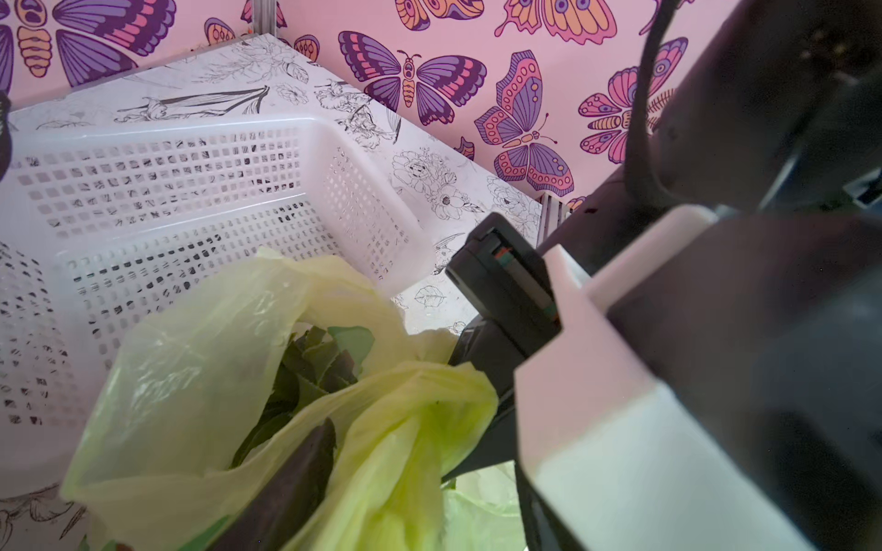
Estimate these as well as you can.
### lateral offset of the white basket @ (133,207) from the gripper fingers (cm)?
left by 31.1 cm

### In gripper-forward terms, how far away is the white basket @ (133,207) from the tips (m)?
roughly 0.259 m

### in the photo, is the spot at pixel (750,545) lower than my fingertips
yes

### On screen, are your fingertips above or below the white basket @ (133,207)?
below

